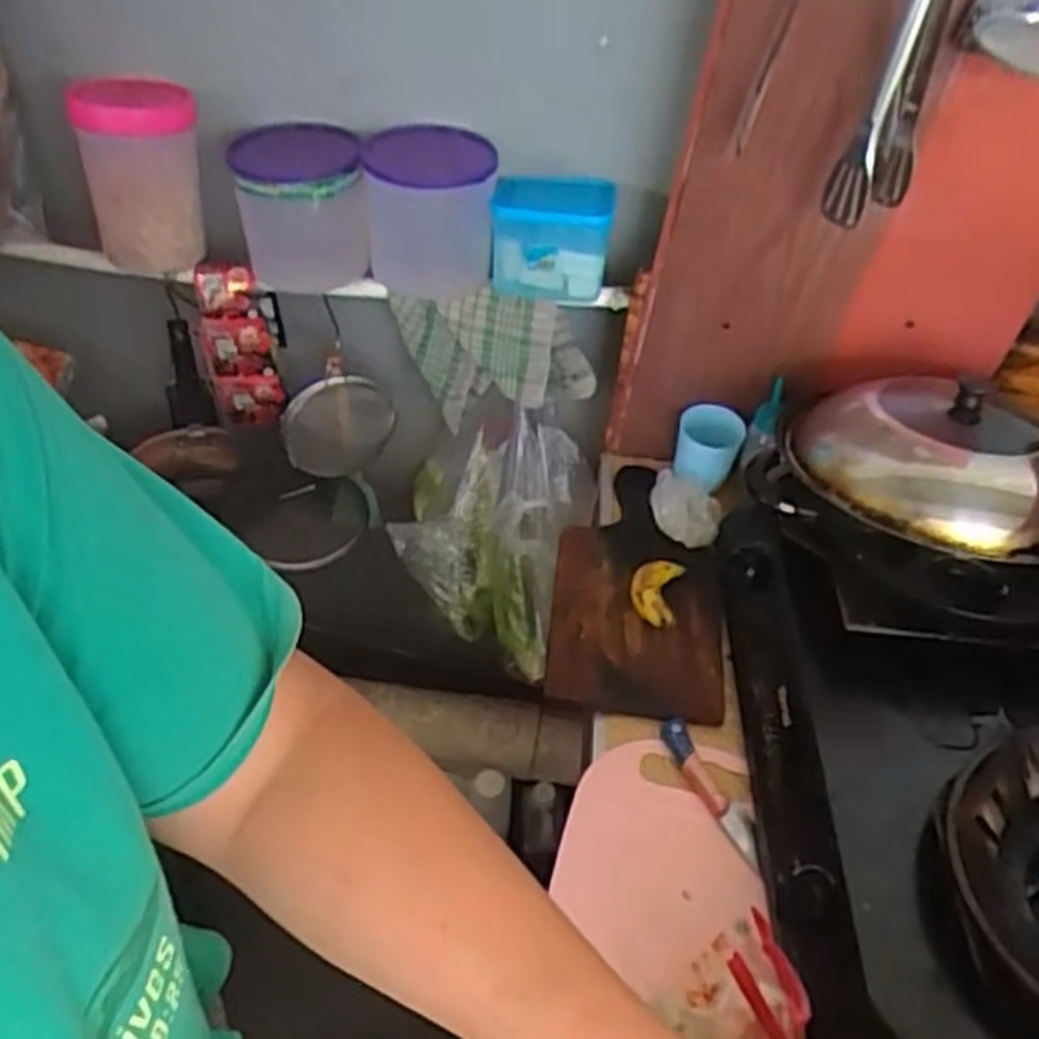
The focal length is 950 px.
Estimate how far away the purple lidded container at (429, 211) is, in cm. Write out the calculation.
Edges: (429, 124), (429, 299)
Physical size ≈ 19.6 cm
Size in pixels = 299 − 124 = 175 px
Depth = focal length × physical size / size in pixels = 950 × 19.6 / 175 = 106.4 cm
